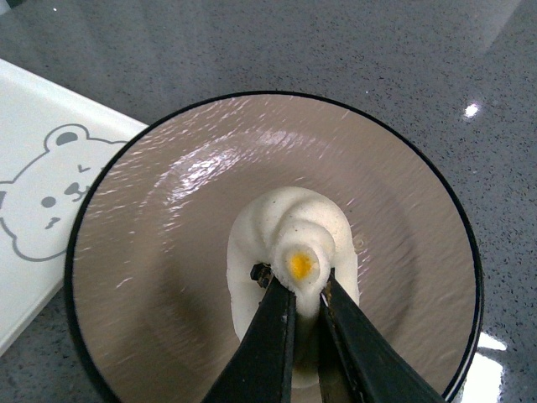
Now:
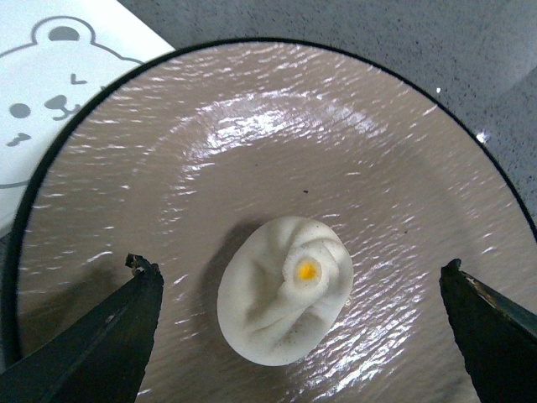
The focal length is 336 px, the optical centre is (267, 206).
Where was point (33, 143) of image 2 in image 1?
[63, 222]
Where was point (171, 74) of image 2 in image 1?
[145, 146]
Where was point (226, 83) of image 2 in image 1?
[186, 141]
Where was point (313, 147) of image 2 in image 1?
[265, 167]
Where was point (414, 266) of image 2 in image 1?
[362, 234]
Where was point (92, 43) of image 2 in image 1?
[88, 138]
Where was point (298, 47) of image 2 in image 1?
[233, 99]
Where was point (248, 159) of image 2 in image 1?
[217, 190]
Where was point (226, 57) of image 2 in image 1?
[182, 122]
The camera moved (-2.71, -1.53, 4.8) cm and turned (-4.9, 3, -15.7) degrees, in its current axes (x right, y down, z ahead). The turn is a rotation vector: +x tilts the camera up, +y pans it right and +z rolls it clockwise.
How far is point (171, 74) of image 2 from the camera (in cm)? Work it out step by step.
Same point in image 1: (145, 146)
Lens distortion: small
Without the rotation = (145, 146) rotated by (4.9, -3, 15.7) degrees = (148, 80)
Shift in x = 148 − 171 = -23 px
Pixels from centre = 148 − 267 = -119 px
Depth = (focal length × move right − pixels from centre × move ahead) ÷ shift = (336 × (-2.71) − (-119) × 4.8) ÷ (-23) = (-910.56 − (-571.2)) ÷ (-23) = -339.36 ÷ (-23) = 14.8 cm
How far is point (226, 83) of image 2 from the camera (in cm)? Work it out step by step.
Same point in image 1: (186, 141)
Lens distortion: small
Without the rotation = (186, 141) rotated by (4.9, -3, 15.7) degrees = (191, 87)
Shift in x = 191 − 226 = -35 px
Pixels from centre = 191 − 267 = -76 px
Depth = (focal length × move right − pixels from centre × move ahead) ÷ shift = (336 × (-2.71) − (-76) × 4.8) ÷ (-35) = (-910.56 − (-364.8)) ÷ (-35) = -545.76 ÷ (-35) = 15.6 cm
